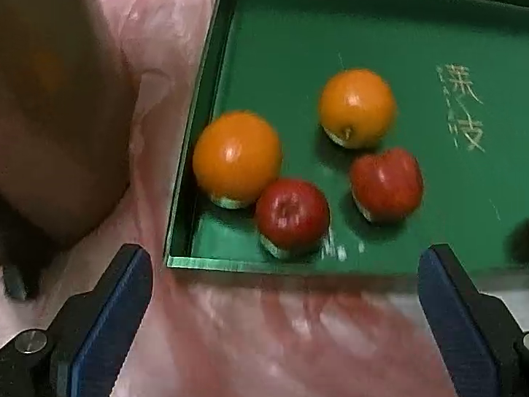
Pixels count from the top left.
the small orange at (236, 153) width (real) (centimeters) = 4.0
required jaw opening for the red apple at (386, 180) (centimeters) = 3.1
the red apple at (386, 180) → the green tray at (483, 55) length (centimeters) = 14.1
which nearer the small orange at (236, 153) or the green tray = small orange
